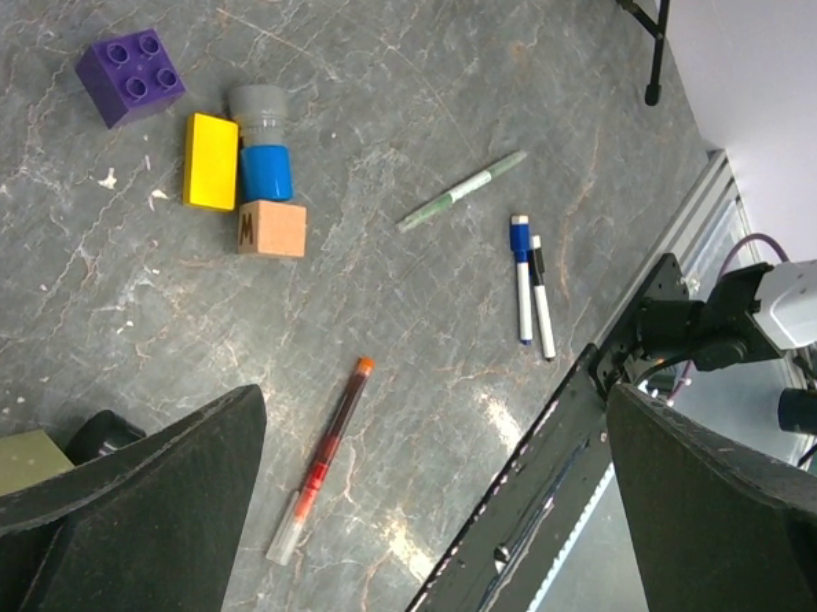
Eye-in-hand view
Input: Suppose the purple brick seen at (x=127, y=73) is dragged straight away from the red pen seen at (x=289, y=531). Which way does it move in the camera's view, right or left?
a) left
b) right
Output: a)
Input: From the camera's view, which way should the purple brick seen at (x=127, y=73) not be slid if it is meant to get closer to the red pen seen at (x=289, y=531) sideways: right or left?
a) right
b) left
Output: b)
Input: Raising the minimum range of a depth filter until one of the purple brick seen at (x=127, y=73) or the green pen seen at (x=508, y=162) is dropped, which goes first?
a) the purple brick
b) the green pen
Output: a)
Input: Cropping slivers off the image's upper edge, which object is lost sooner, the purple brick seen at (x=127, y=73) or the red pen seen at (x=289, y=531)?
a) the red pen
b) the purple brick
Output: b)
